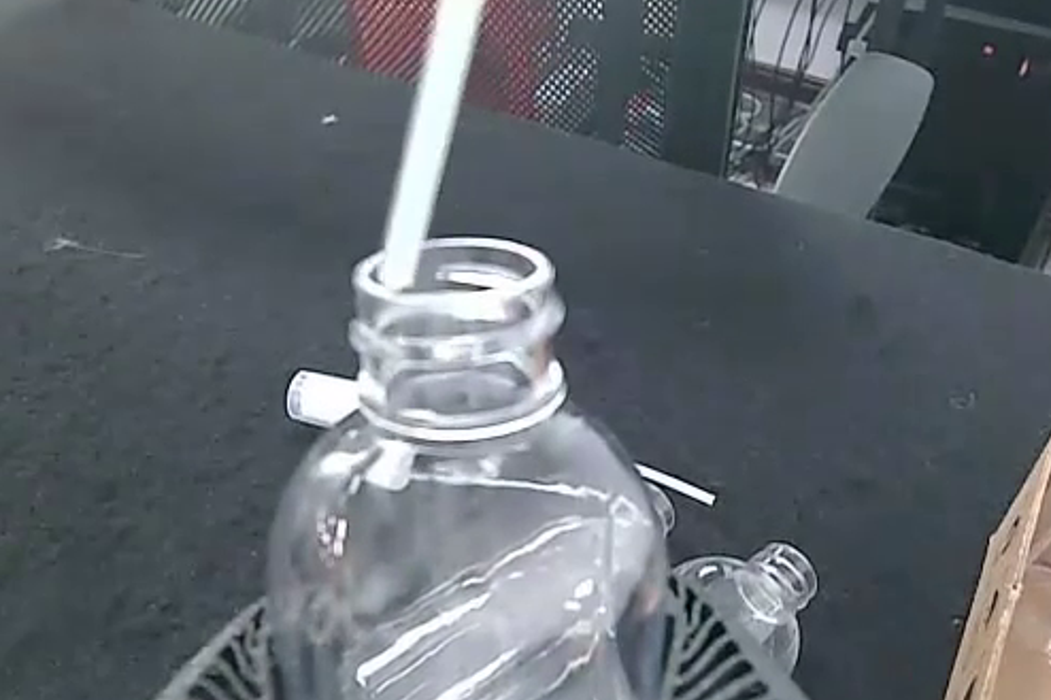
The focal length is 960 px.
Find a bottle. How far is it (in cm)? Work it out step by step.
Pixel: (469, 547)
Opposite edges: (271, 596), (664, 596)
Size in pixels = 664 − 271 = 393 px
Real size ≈ 5.5 cm
Depth = focal length × real size ÷ size in pixels = 960 × 5.5 ÷ 393 = 13.4 cm
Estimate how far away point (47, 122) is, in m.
0.561
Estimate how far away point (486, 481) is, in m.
0.127
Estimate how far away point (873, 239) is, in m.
0.507
